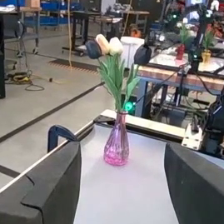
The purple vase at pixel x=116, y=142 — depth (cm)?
Its depth is about 71.3 centimeters.
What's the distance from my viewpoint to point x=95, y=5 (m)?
I'd say 5.314 meters.
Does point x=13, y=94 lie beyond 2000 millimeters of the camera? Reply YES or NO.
YES
